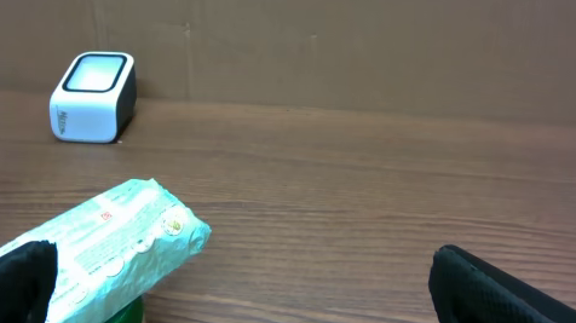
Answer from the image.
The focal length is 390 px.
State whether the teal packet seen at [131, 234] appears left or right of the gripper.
Left.

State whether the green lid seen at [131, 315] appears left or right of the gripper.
Left.

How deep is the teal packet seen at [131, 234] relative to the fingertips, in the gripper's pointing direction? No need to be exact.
0.09 meters.

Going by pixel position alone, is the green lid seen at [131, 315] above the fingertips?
No.

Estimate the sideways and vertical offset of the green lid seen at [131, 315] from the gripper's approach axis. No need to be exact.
0.06 meters to the left, then 0.11 meters down.

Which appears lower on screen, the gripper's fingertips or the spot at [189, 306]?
The spot at [189, 306].

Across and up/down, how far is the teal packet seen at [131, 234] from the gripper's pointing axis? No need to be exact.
0.06 meters to the left, then 0.07 meters down.

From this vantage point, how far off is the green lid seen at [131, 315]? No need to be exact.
0.20 meters.

